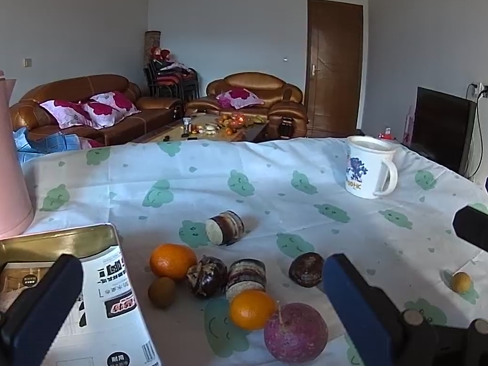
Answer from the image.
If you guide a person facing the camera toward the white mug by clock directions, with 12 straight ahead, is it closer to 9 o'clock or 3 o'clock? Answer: 9 o'clock
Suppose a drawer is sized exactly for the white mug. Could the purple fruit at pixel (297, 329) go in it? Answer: yes
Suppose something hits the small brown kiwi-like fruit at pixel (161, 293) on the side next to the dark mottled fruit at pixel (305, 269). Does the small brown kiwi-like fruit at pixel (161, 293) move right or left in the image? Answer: left
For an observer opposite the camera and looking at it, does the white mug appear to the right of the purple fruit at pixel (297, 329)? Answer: no
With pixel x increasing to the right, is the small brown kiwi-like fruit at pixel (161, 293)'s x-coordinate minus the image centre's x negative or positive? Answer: negative
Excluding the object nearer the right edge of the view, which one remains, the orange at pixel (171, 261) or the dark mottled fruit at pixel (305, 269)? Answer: the orange
